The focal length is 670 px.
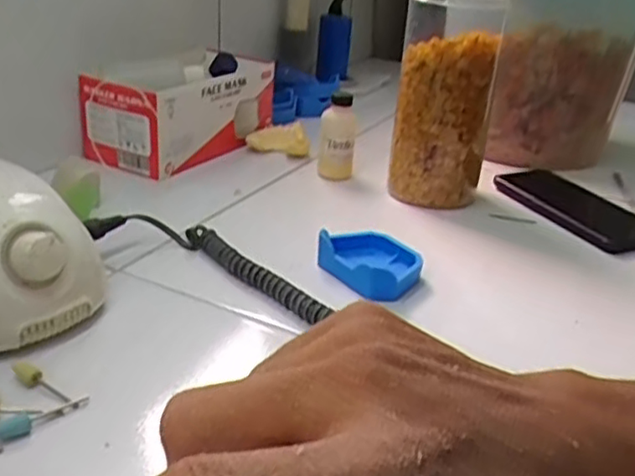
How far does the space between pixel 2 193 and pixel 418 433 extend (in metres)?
0.33

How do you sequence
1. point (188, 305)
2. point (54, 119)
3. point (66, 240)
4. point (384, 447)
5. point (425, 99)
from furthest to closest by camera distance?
1. point (54, 119)
2. point (425, 99)
3. point (188, 305)
4. point (66, 240)
5. point (384, 447)

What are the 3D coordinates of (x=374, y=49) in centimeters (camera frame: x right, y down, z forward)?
(10.6, -35.4, 125.5)

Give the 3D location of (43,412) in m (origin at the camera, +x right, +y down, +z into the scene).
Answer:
(-0.143, 0.091, 0.349)

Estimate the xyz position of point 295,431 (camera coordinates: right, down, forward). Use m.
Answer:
(-0.006, 0.052, 0.180)

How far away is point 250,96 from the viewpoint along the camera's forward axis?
2.401 ft

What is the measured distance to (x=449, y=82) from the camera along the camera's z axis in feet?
1.92

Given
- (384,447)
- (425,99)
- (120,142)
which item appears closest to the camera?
(384,447)

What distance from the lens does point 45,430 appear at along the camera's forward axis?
1.125ft

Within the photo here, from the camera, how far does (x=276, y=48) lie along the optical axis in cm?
95.4

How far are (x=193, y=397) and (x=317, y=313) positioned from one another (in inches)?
9.78

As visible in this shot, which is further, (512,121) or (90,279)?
(512,121)

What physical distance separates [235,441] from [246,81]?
1.926 feet

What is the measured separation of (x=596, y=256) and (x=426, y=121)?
18.9 centimetres

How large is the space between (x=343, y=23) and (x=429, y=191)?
1.540 ft

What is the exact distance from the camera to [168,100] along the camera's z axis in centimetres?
62.8

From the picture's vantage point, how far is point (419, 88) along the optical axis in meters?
0.60

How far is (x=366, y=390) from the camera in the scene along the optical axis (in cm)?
17.7

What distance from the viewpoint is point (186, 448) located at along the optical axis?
0.18m

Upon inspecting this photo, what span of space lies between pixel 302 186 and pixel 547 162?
316 mm

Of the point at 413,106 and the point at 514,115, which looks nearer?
the point at 413,106

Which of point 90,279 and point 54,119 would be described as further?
point 54,119

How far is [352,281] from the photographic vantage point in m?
0.48
